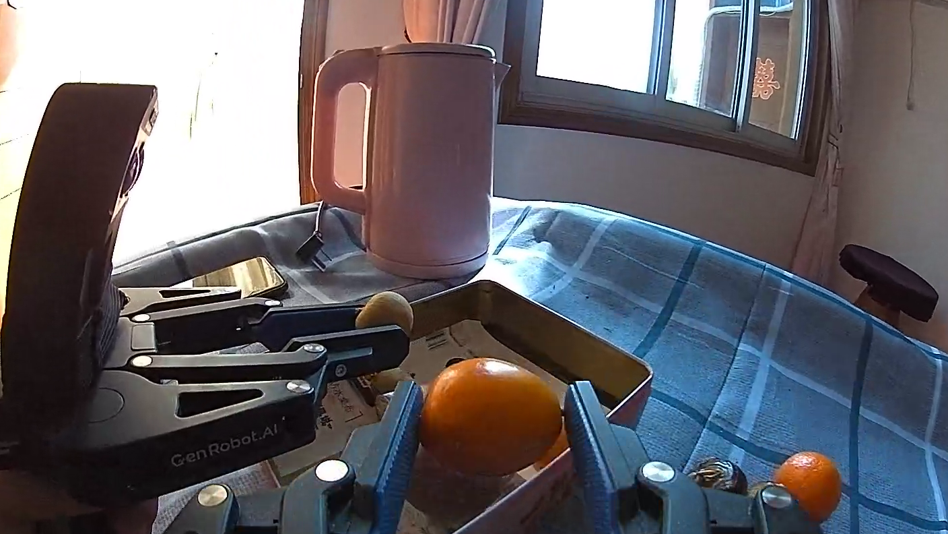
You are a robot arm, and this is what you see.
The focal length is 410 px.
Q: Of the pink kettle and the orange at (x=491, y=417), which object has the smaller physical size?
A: The orange
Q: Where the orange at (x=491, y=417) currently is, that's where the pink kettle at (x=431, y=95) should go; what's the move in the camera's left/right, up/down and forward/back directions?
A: Right by 54mm, down by 206mm, back by 245mm
